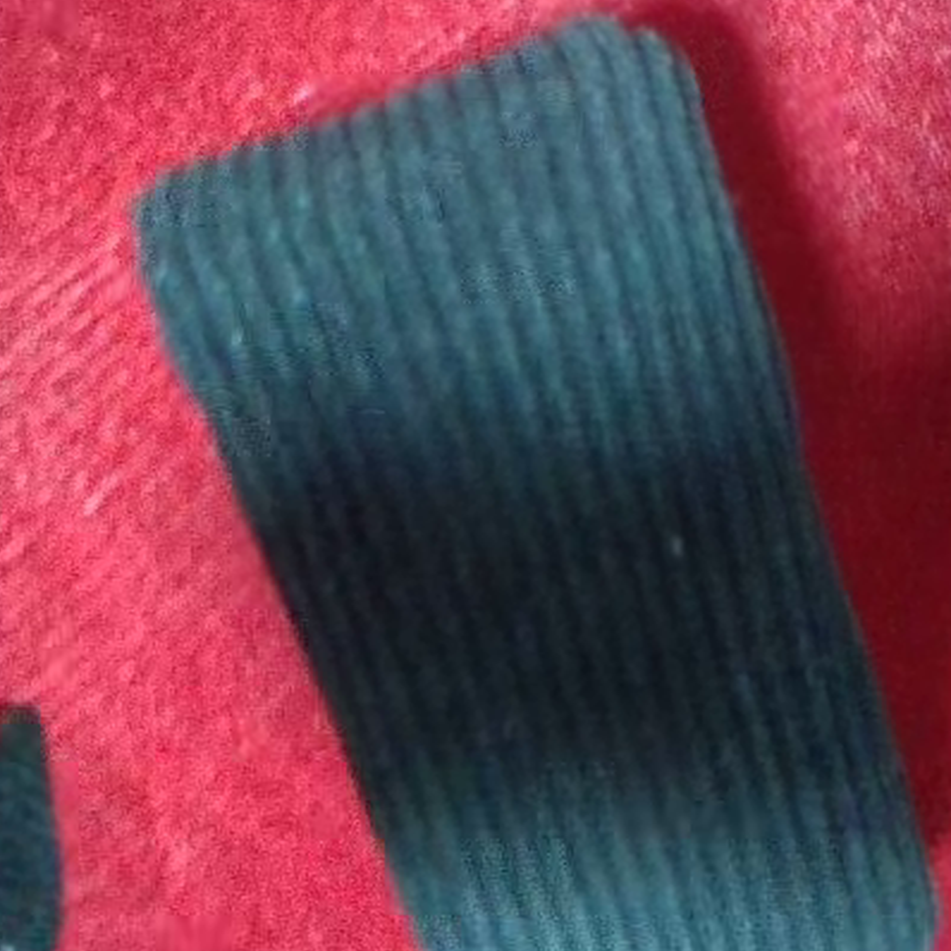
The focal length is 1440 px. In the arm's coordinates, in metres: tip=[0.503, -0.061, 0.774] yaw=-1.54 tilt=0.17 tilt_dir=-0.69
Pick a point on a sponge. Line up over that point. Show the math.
Sponge: pixel (538, 517)
Where the gripper would land: (563, 684)
Offset right in the image ≈ -0.002 m
Offset up in the image ≈ 0.018 m
Image right, in the arm's axes = (cos(yaw), sin(yaw)) = (cos(-1.54), sin(-1.54)) = (0.031, -1.000)
Image up, in the arm's axes = (-sin(yaw), cos(yaw)) = (1.000, 0.031)
Move = offset right · image right + offset up · image up = -0.002 · (0.031, -1.000) + 0.018 · (1.000, 0.031) = (0.018, 0.003) m
Goal = tip + move = (0.503, -0.061) + (0.018, 0.003) = (0.521, -0.058) m
Distance to move = √(0.018² + 0.003²) = 0.018 m
Lined up before moving (within 0.02 m)? 0.018 < 0.02, so yes
